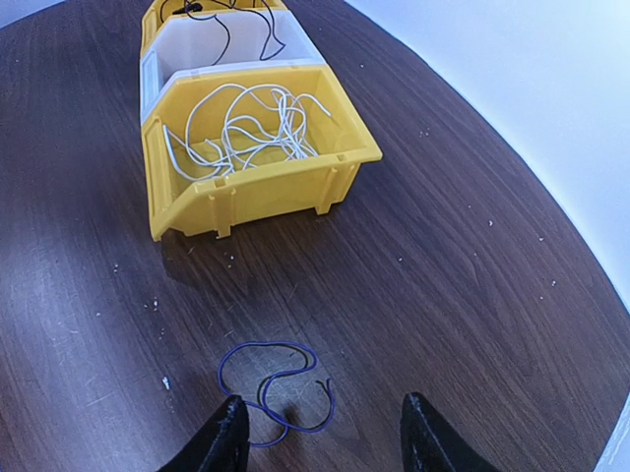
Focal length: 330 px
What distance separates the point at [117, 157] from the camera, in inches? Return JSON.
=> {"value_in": 11.2}
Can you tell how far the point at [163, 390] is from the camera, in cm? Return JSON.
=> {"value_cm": 20.5}
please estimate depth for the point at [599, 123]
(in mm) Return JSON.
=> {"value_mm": 325}
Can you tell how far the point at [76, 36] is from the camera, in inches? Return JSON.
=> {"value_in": 14.4}
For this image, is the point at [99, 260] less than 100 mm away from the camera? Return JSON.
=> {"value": false}
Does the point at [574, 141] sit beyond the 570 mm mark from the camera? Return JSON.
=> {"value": false}
